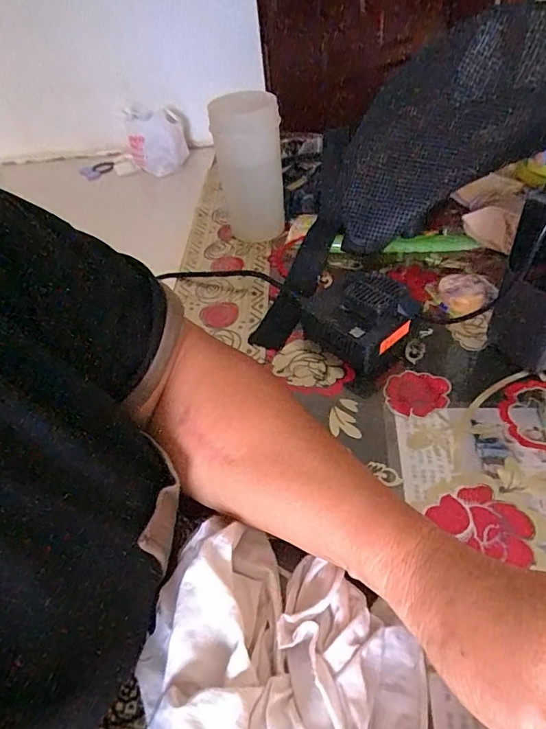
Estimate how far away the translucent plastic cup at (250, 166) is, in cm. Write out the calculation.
Opposite edges: (241, 91), (256, 242)
Actual span ≈ 15.8 cm
Apparent span = √((256 − 241)² + (242 − 91)²) = 152 px
Focal length ≈ 470 px
Depth = focal length × actual span / apparent span = 470 × 15.8 / 152 = 48.9 cm
